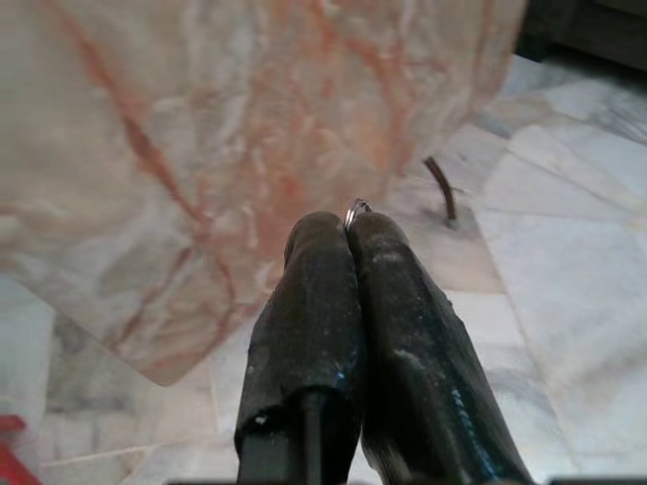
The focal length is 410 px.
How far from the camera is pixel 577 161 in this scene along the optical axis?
1.057 m

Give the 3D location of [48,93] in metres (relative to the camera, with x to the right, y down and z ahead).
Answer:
(-0.184, -0.099, 0.277)

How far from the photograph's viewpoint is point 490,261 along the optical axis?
0.908 metres

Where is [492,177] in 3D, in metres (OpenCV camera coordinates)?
(0.442, -0.159, 1.045)

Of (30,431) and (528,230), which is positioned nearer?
(30,431)

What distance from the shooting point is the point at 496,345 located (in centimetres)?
80.2

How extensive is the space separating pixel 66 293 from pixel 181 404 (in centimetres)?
50.2

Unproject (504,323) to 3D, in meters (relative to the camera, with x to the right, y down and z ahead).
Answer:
(0.374, 0.171, 0.825)

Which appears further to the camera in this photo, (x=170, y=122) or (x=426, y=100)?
(x=426, y=100)

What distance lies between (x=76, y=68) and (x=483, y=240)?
0.861m

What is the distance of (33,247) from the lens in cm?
32.3

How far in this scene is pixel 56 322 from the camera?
912mm

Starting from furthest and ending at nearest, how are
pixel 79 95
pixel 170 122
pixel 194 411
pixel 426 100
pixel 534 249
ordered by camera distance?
pixel 534 249 > pixel 194 411 > pixel 426 100 > pixel 170 122 > pixel 79 95

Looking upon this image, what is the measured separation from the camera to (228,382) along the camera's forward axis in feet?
2.623

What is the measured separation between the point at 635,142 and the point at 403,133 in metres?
0.826

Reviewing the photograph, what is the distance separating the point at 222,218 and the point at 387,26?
0.305m

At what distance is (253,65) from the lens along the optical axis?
38.2cm

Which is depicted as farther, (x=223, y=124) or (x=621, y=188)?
(x=621, y=188)

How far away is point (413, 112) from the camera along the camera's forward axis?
0.647m

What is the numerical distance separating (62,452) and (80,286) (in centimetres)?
59.0

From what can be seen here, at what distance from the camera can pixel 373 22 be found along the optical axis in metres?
0.473

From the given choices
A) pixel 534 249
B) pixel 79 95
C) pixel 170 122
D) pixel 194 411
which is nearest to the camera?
pixel 79 95

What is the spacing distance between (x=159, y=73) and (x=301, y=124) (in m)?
0.182
